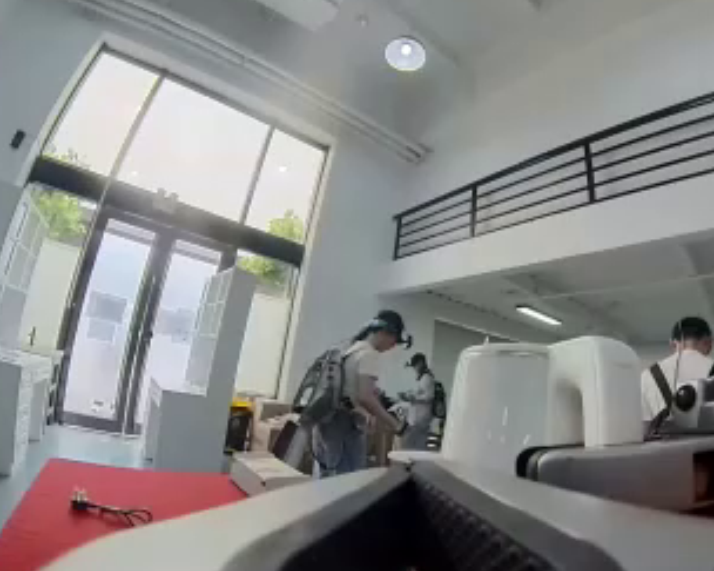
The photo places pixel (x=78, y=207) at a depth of 3.1 m.
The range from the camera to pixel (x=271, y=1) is 3.1 m.
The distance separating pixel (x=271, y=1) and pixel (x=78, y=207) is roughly 2.8 m.
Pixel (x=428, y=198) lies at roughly 4.5 m from the camera.
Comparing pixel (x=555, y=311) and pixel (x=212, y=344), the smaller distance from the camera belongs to pixel (x=212, y=344).
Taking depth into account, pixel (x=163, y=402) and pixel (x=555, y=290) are 4.2 m apart.
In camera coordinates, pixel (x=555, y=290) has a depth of 3.9 m.
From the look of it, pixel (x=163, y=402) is 2.4 m from the camera.
